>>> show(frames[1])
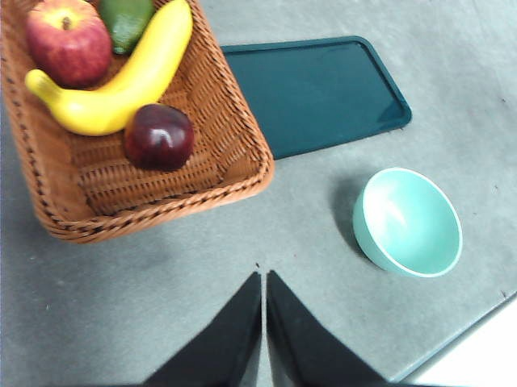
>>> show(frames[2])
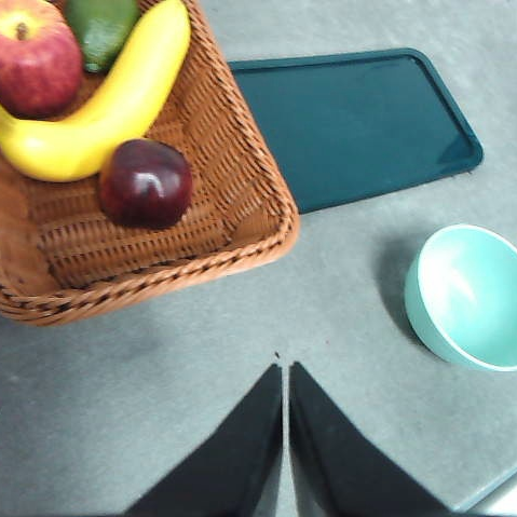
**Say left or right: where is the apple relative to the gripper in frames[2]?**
Left

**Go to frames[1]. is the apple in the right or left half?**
Left

